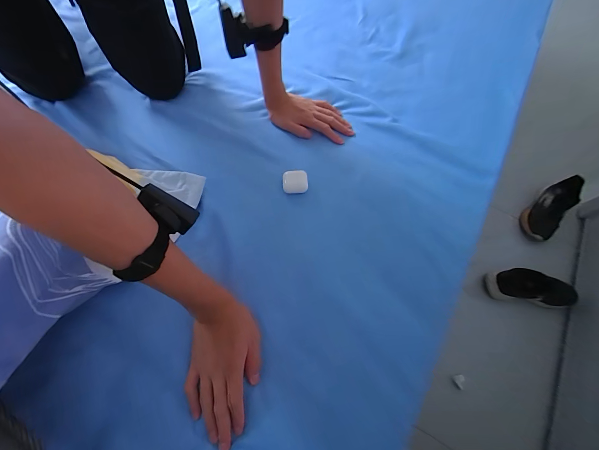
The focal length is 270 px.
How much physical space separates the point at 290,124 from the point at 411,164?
25.0 centimetres

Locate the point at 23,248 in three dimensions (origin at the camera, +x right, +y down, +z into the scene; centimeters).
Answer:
(-29.4, 2.5, 28.5)

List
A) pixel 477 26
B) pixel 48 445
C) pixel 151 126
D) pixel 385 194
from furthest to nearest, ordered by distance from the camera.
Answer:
pixel 477 26 > pixel 151 126 > pixel 385 194 > pixel 48 445

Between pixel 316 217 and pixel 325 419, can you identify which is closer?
pixel 325 419

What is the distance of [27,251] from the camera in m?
0.29

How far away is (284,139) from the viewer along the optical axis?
21.04 inches

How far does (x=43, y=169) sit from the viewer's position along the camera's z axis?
20.5 centimetres

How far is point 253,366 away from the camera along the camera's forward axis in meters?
0.37

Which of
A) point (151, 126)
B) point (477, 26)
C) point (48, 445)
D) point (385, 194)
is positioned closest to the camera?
point (48, 445)

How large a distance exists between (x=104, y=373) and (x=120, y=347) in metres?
0.03

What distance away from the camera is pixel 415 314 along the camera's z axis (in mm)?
395

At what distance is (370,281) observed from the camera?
420 millimetres

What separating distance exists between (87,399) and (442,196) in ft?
1.99

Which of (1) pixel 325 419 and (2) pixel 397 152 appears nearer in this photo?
(1) pixel 325 419

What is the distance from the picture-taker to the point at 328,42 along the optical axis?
67.5 centimetres

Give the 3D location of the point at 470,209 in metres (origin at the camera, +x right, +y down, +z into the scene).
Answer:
(0.291, -0.027, 0.454)

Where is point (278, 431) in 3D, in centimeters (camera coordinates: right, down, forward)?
(-2.7, 26.1, 33.9)

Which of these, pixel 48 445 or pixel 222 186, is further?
pixel 222 186

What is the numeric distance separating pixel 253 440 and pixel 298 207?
0.34m

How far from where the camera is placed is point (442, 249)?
0.44m

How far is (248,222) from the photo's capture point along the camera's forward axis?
46.0 centimetres

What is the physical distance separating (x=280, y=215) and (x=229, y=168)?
142 mm

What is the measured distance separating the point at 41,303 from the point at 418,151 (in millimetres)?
634
